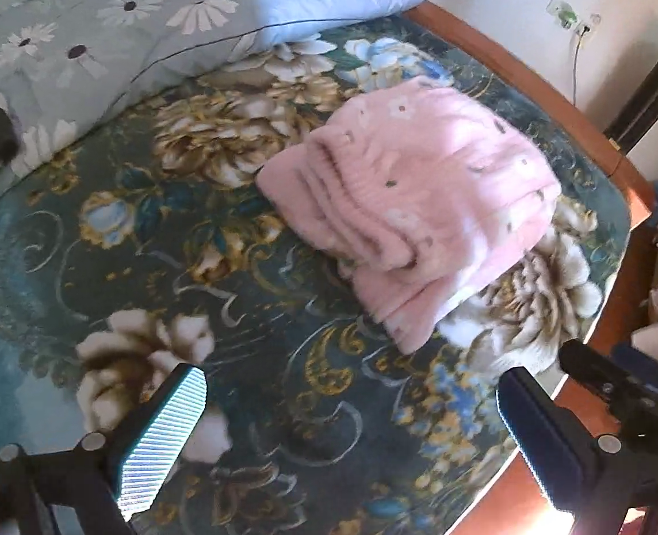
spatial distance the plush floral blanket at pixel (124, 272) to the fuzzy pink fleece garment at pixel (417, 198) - 0.294 m
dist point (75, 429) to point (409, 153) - 0.428 m
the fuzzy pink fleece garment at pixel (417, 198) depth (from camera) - 0.305 m
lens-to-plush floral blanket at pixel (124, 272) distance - 0.317 m
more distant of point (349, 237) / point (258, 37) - point (258, 37)
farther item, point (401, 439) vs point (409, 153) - point (409, 153)
